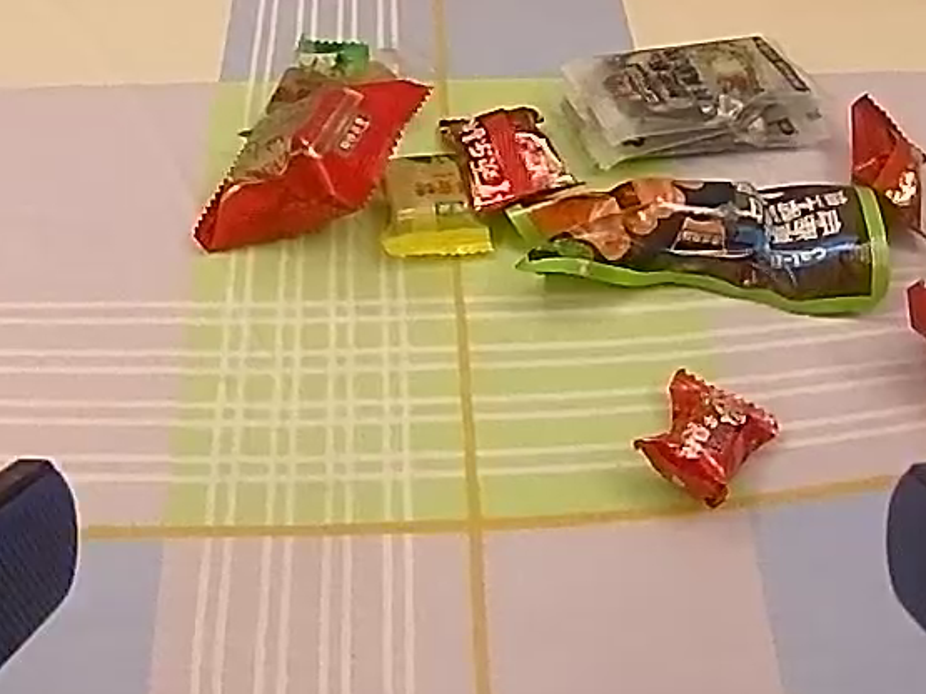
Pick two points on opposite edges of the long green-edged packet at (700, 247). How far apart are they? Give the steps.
Actual size ~ 3.1 cm
Endpoints: (699, 286), (703, 181)
Size in pixels = sqrt((703 - 699)**2 + (286 - 181)**2) = 105 px
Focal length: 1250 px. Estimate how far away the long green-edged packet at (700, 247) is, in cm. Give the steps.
Depth = focal length * actual size / size in pixels = 1250 * 3.1 / 105 = 36.9 cm
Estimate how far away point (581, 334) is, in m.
0.350
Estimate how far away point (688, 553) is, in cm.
30.0
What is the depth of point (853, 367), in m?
0.347
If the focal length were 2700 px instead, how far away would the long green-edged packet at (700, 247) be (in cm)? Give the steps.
Depth = focal length * actual size / size in pixels = 2700 * 3.1 / 105 = 79.7 cm
